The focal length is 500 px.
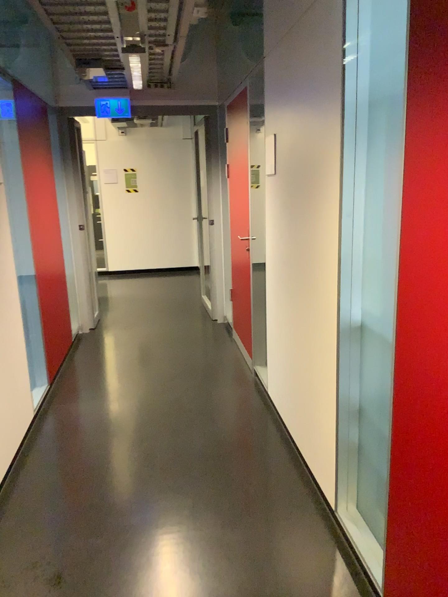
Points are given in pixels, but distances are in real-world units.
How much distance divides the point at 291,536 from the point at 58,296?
260 cm

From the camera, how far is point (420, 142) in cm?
125

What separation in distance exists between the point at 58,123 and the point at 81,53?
0.93 m

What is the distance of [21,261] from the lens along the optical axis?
288 centimetres

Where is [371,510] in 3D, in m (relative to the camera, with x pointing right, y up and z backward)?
(0.62, -0.91, -2.07)

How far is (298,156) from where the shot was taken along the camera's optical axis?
7.60 ft

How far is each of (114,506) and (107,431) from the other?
0.74 metres

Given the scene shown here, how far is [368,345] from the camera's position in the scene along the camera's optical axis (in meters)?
1.96

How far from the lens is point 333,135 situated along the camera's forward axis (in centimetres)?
183

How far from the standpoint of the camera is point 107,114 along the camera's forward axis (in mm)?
4605

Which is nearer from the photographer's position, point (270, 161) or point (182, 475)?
point (182, 475)

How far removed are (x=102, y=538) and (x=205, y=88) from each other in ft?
13.1

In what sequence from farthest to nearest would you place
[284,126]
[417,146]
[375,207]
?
[284,126] > [375,207] > [417,146]

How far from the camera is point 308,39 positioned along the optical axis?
6.77 feet

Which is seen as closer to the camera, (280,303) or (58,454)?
(58,454)

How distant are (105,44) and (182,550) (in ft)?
9.41

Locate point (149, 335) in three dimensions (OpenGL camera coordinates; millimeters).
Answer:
(-717, -428, -4832)

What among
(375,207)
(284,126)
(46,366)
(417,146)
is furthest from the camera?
(46,366)

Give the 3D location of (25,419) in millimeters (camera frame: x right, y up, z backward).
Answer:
(-1047, -679, -2633)

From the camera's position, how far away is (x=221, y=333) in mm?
4875

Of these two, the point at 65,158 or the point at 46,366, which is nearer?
the point at 46,366

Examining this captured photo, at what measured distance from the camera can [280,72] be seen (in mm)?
2482

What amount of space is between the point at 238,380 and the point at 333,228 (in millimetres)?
2071
